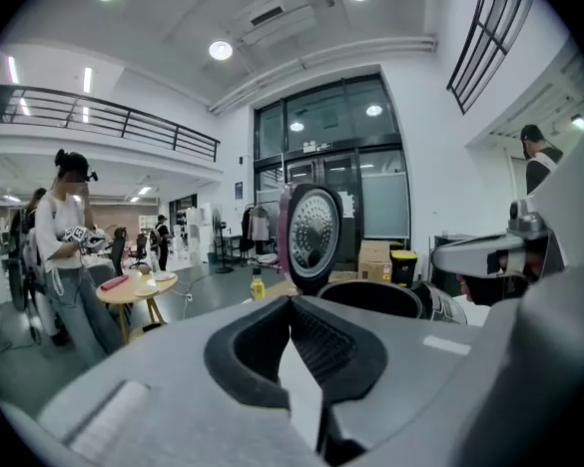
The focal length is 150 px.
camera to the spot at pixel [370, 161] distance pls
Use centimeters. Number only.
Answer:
267.2
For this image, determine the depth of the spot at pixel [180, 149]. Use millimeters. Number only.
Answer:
3004
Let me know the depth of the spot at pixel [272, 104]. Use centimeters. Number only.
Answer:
347.7
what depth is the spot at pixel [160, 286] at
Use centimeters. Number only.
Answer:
73.5
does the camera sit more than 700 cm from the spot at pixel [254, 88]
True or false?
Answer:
false
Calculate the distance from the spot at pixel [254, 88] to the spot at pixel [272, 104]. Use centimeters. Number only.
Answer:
69.6
